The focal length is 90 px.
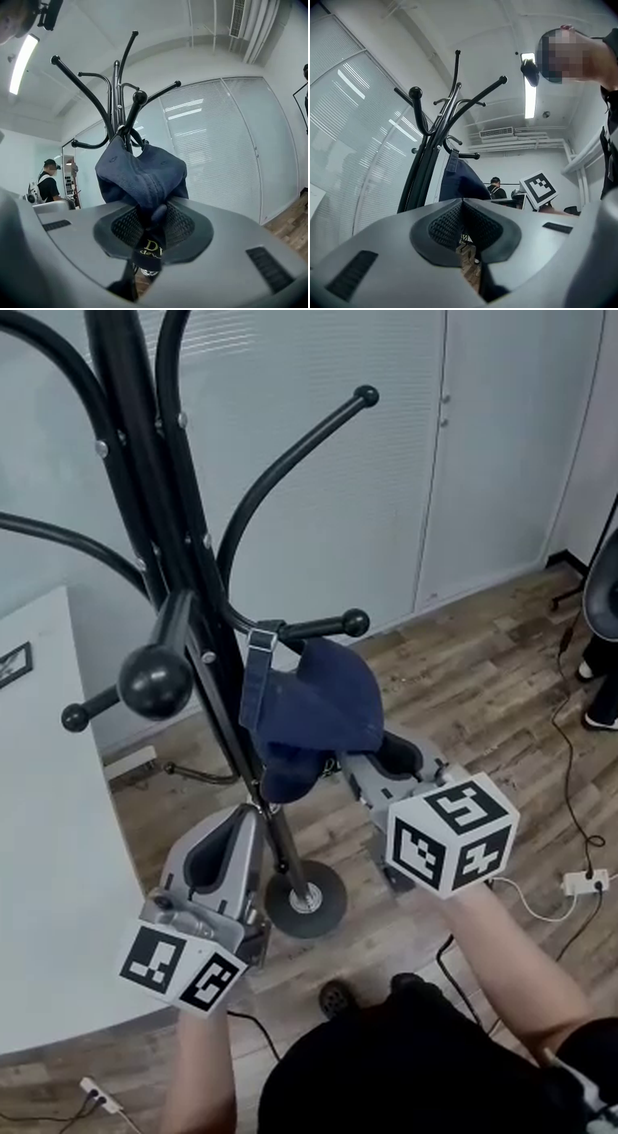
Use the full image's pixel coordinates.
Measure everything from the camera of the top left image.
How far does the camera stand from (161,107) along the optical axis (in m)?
1.341

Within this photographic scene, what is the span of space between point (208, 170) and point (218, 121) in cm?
70.5

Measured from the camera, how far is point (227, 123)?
1.047 m

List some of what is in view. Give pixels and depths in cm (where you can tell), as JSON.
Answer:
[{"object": "label", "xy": [149, 250]}, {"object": "ball-ended peg", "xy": [139, 96], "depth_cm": 11.7}]

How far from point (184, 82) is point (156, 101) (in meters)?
0.591

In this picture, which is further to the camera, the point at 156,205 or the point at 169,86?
the point at 169,86

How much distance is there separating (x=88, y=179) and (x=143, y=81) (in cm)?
223.3

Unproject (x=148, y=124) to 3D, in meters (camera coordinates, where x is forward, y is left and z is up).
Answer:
(1.388, 0.081, 0.460)

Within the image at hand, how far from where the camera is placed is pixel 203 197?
3.666ft

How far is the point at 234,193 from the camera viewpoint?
0.981 metres

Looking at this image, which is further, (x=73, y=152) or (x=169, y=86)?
(x=73, y=152)

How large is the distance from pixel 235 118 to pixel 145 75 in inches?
68.13

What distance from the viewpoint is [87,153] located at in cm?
163.5

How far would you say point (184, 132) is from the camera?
1230 mm

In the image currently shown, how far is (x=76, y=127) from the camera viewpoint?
183.1 cm

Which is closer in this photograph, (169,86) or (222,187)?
(169,86)

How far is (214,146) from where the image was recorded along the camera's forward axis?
110.7cm

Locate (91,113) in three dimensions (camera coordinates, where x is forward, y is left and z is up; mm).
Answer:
(1696, 1393, 904)
